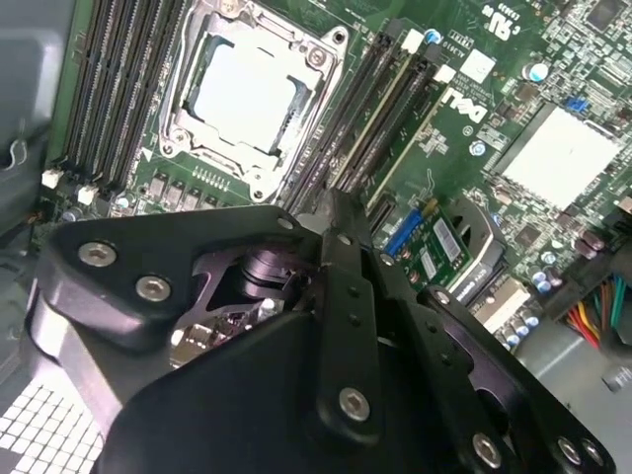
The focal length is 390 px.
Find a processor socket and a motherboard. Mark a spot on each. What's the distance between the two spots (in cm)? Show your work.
Processor socket: pixel (253, 81), depth ≈ 19.2 cm
Motherboard: pixel (472, 118), depth ≈ 20.4 cm
Difference in the image plane ≈ 11.4 cm
Depth difference = 20.4 - 19.2 = 1.2 cm
Straight-line distance = √(difference in the image plane² + depth difference²) = √(11.4² + 1.2²) = 11.5 cm
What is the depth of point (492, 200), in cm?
22.5
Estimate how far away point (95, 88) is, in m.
0.20
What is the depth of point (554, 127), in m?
0.19
